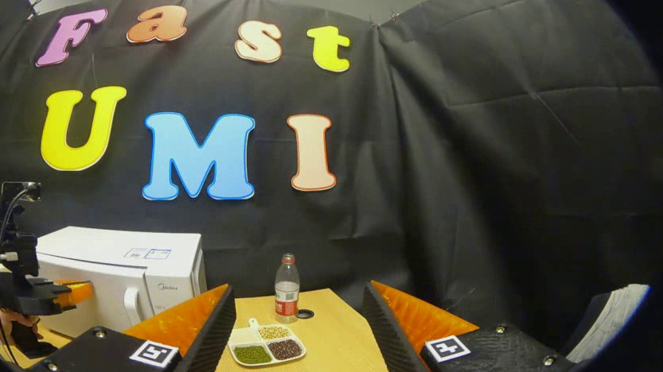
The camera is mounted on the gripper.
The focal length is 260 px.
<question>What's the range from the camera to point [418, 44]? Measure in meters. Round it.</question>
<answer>0.87</answer>
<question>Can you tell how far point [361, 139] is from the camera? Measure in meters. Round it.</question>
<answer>0.97</answer>
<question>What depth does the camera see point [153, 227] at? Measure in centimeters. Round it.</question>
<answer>62</answer>
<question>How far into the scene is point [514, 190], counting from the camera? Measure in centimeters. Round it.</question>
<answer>61</answer>
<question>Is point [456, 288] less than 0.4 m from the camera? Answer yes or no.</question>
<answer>no</answer>
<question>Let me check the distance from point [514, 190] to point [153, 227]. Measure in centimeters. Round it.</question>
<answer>108</answer>
